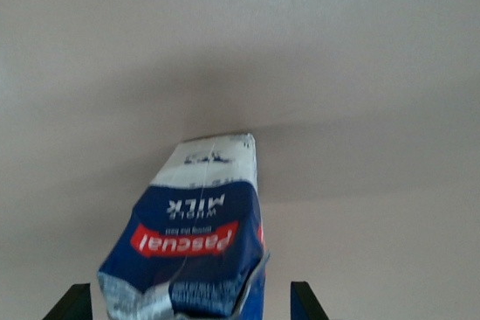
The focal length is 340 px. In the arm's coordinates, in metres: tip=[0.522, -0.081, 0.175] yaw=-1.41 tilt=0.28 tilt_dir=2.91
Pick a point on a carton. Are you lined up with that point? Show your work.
Carton: at (194, 242)
Spot straight below the gripper: (191, 288)
Offset right in the picture ≈ 0.001 m
Offset up in the picture ≈ 0.019 m
Picture right, in the arm's axes = (cos(yaw), sin(yaw)) = (cos(-1.41), sin(-1.41)) = (0.160, -0.987)
Picture up, in the arm's axes = (-sin(yaw), cos(yaw)) = (0.987, 0.160)
Move = offset right × picture right + offset up × picture up = 0.001 × (0.160, -0.987) + 0.019 × (0.987, 0.160) = (0.019, 0.002) m
Target = tip + move = (0.522, -0.081) + (0.019, 0.002) = (0.541, -0.079) m
Length of the move = √(0.019² + 0.002²) = 0.019 m
Lined up (within 0.02 m)? 0.019 < 0.02, so yes
